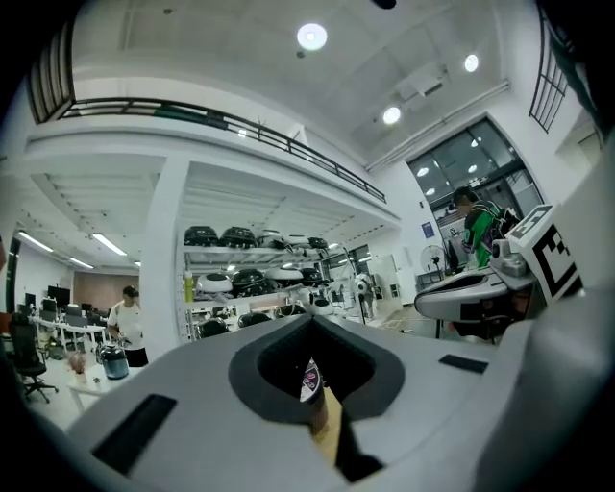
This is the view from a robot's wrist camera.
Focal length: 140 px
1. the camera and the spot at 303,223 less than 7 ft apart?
No
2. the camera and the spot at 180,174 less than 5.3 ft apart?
Yes
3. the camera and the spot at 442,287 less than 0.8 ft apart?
Yes
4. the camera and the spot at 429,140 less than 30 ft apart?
Yes
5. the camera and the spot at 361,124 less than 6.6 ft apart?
No
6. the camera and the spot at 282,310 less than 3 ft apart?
No
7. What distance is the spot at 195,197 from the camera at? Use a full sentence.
Along the camera's viewing axis, the spot at 195,197 is 5.7 ft out.
